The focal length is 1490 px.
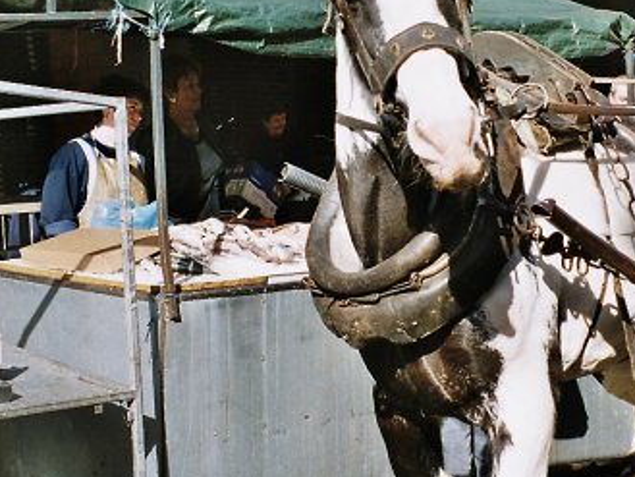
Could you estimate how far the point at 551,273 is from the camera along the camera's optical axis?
4.67m

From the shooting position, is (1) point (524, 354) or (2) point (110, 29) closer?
(1) point (524, 354)

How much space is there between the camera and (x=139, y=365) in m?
5.95

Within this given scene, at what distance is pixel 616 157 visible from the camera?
17.2 ft

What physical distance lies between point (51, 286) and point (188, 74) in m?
2.06

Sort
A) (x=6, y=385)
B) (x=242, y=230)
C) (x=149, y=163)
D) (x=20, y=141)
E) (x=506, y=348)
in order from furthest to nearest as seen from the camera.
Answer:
(x=20, y=141), (x=149, y=163), (x=242, y=230), (x=6, y=385), (x=506, y=348)

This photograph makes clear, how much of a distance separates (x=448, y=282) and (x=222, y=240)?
2.80 metres

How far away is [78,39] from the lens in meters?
10.2

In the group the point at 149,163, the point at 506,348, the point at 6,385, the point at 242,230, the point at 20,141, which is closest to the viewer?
the point at 506,348

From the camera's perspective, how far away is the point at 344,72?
433 cm

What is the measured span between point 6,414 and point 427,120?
2.40m

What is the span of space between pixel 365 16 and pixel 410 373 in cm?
111

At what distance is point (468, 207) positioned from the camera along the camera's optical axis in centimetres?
430

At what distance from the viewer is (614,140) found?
5.31 metres

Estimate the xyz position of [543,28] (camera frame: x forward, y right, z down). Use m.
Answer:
(8.50, 1.29, -1.21)

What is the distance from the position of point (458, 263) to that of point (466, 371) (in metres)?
0.37

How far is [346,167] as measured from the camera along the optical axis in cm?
437

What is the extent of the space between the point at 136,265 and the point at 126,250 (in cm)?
75

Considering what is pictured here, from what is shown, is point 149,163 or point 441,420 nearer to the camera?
point 441,420

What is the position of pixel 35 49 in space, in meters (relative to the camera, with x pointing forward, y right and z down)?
(10.73, -1.95, -1.32)

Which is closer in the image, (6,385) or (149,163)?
(6,385)

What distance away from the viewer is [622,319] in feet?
16.5

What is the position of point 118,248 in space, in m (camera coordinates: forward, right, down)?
(6.69, -0.86, 0.04)
